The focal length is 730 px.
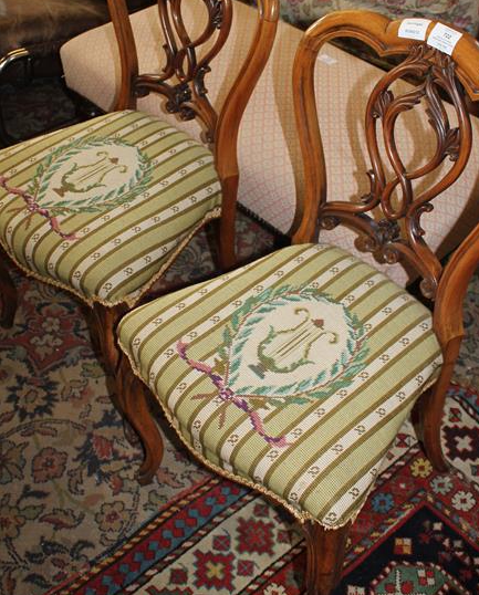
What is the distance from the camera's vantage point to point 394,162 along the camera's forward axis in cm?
112

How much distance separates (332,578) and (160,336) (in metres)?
0.45

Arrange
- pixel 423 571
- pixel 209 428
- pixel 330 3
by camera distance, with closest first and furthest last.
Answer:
pixel 209 428 < pixel 423 571 < pixel 330 3

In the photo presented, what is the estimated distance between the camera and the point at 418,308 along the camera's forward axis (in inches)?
47.4

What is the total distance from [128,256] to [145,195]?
0.14 meters

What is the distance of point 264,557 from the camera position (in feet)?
4.50

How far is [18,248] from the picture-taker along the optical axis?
1396mm

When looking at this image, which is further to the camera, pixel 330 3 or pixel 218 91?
pixel 330 3

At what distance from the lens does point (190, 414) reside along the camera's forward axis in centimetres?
110

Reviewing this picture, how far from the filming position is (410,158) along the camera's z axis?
1515 mm

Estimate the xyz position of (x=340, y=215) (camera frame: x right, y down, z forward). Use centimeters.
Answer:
(17, -14, 126)

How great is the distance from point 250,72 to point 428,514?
0.90 meters

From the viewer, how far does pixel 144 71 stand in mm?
1821

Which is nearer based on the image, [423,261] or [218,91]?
[423,261]

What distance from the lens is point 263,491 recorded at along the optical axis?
1.07 metres

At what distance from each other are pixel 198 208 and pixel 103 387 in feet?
1.58

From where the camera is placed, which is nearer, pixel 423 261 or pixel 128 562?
pixel 423 261

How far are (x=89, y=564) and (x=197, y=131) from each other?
3.16 ft

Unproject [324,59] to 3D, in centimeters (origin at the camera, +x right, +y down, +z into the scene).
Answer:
(21, -59, 180)

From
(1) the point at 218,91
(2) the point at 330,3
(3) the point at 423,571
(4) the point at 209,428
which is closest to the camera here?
(4) the point at 209,428

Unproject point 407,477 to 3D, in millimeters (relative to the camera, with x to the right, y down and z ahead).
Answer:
(340, 363, 1482)

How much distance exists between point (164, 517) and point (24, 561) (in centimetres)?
27

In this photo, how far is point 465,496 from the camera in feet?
4.76
